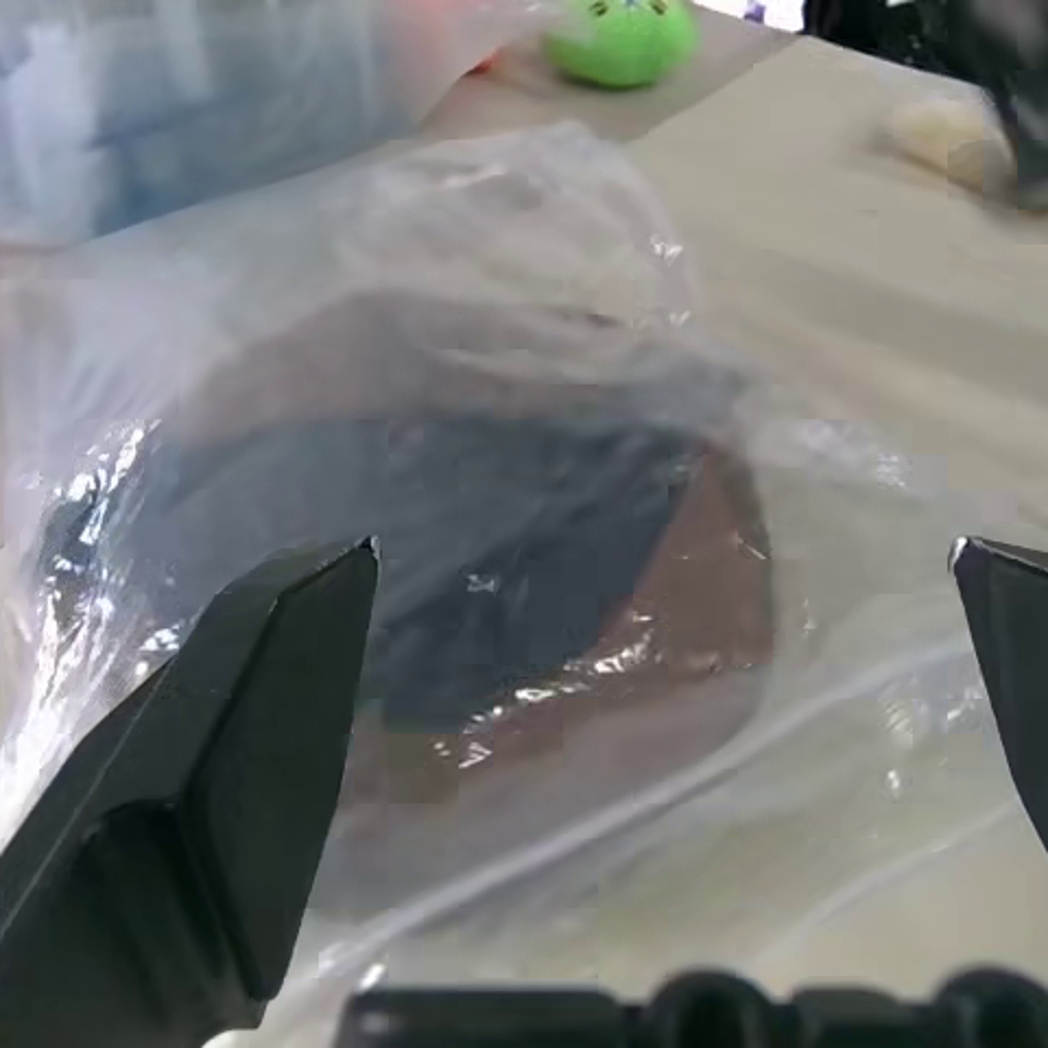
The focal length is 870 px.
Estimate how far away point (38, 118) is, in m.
0.301
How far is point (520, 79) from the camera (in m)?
0.543
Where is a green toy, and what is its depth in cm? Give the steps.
Location: (629, 42)
Opposite edges: (544, 44), (695, 44)
Apparent size = 695 - 544 = 151 px
Real size ≈ 9.7 cm
Distance = focal length × real size / apparent size = 870 × 9.7 / 151 = 55.9 cm
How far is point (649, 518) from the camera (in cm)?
25.1
